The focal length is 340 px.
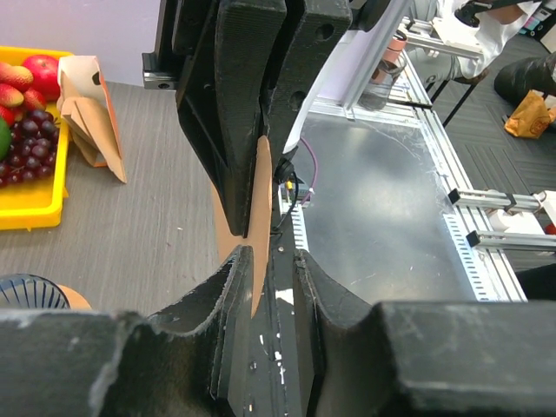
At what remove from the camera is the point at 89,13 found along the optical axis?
652mm

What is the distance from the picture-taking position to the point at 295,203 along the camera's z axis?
2.195 feet

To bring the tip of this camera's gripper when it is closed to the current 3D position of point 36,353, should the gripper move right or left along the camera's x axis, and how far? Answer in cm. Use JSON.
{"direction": "left", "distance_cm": 1.9}

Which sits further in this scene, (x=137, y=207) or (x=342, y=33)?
(x=137, y=207)

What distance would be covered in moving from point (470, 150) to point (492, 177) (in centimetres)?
24.5

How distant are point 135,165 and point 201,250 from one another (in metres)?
0.210

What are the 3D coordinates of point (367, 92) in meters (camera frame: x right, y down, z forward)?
(0.240, -0.320, 0.924)

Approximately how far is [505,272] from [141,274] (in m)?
0.720

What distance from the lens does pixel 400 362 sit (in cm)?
3.1

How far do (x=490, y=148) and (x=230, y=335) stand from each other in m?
2.914

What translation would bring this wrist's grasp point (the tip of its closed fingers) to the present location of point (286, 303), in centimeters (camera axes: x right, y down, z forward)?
(1.5, 13.3, 40.5)

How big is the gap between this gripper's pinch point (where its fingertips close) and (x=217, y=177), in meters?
0.061

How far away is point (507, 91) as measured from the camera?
2.911 meters

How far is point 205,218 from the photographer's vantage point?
60.5 centimetres

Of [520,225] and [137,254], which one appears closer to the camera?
[137,254]

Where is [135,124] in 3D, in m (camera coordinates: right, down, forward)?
(-0.286, -0.172, 0.680)

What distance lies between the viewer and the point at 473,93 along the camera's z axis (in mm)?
2892

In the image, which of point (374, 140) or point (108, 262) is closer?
point (108, 262)

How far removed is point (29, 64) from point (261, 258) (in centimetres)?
66.3

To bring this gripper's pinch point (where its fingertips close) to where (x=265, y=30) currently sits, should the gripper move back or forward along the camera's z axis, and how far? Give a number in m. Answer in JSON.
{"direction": "back", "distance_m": 0.028}

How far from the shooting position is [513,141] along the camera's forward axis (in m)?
2.622

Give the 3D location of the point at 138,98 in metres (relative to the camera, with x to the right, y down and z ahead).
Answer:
(-0.298, -0.238, 0.721)

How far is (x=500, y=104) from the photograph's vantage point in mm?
2910

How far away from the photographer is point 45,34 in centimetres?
67.6

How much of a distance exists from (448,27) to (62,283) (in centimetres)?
143.0

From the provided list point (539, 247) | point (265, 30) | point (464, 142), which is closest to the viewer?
point (265, 30)

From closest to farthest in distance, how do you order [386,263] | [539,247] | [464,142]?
[386,263]
[539,247]
[464,142]
